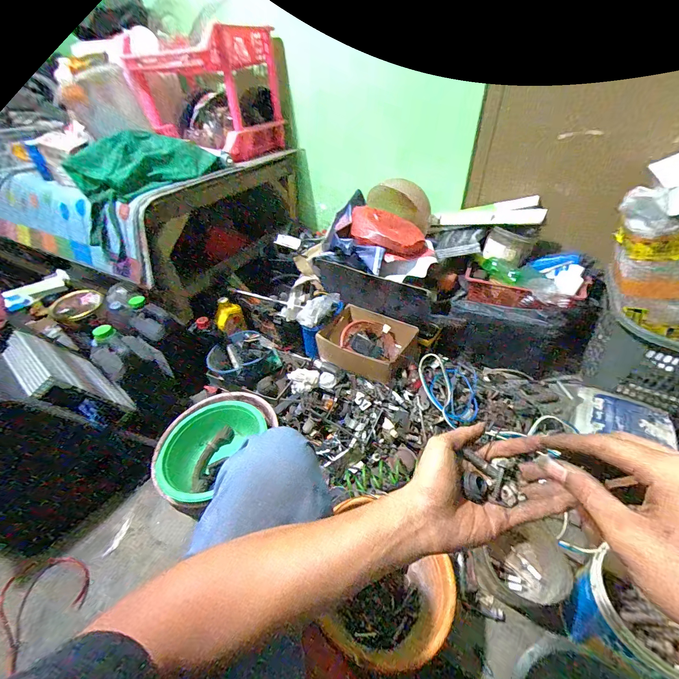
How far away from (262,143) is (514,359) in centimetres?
118.5

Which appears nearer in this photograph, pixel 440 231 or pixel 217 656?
pixel 217 656

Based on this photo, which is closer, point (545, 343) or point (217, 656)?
point (217, 656)

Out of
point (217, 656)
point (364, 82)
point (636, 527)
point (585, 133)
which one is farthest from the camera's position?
point (364, 82)

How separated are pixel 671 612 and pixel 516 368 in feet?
3.197

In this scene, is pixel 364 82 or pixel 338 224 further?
pixel 364 82

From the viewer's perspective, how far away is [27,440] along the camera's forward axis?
2.206 feet

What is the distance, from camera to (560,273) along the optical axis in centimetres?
97.9

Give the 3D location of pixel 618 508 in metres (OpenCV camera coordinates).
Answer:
(0.181, 0.110, 0.205)

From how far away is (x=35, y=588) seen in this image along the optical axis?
68.5cm

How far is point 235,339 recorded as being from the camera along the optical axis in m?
1.053

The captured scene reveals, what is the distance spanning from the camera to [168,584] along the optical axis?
25.9 centimetres

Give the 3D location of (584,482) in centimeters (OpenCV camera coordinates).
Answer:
(17.7, 10.3, 22.9)

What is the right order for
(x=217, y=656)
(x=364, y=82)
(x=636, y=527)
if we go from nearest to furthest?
(x=636, y=527)
(x=217, y=656)
(x=364, y=82)

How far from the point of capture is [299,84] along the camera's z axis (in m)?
1.173

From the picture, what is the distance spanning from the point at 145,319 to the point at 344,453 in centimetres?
74.8

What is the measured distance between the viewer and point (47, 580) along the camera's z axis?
695 millimetres

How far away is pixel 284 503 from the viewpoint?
346 mm

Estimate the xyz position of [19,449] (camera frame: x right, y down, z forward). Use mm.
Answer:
(-678, 233, 671)

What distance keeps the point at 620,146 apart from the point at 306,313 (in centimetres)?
102.4

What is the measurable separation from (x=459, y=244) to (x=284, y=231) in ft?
2.359

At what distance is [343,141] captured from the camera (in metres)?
1.321

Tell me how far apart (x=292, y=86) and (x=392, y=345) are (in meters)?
1.029
